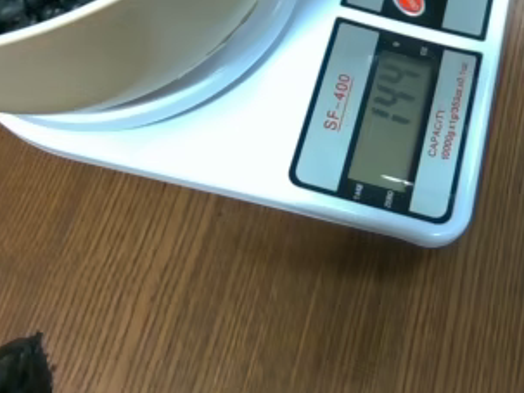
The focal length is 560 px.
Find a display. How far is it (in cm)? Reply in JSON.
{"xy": [383, 158], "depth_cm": 19.4}
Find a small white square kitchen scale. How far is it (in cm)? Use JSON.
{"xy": [320, 123], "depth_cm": 19.7}
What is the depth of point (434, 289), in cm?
19.5
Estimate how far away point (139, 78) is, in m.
0.156
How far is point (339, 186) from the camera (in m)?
0.190
